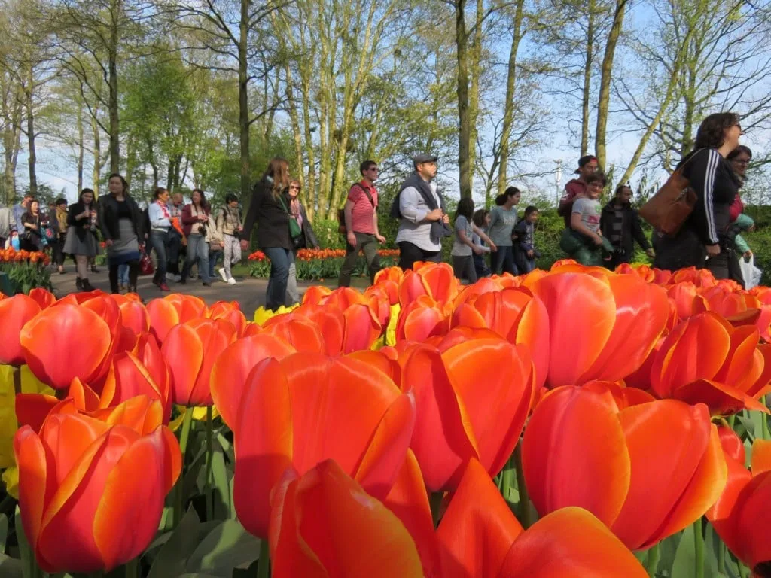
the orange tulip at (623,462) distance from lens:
13.4 in
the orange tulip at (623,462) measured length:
2.9 in
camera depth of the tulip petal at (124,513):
13.8 in
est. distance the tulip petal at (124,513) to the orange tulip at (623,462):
7.1 in
